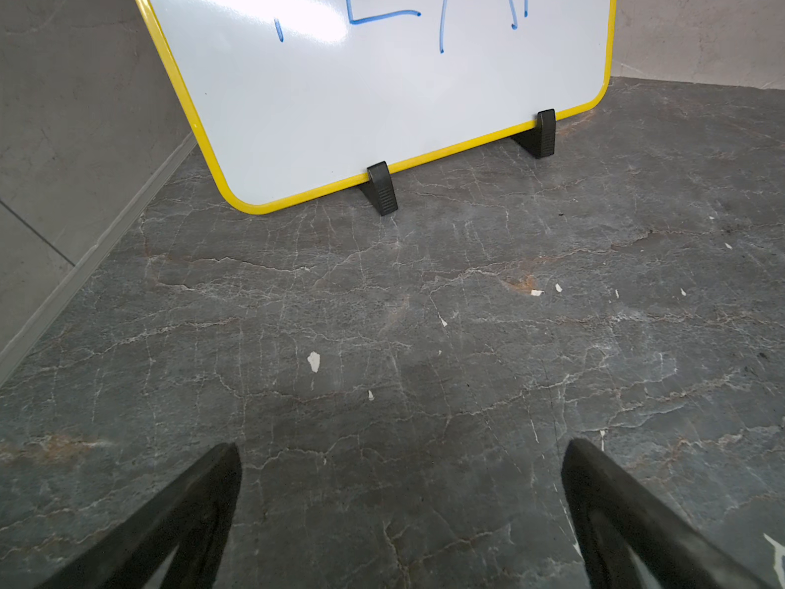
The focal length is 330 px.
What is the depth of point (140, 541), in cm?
6.3
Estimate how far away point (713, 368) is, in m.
0.17
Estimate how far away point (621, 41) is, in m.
0.34
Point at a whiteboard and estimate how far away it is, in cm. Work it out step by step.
Position in the image: (390, 106)
Edges: (180, 103), (598, 103)
Apparent span = 598 - 180 = 418 px
Actual span: about 28.9 cm
Depth = focal length * actual span / apparent span = 330 * 28.9 / 418 = 22.8 cm
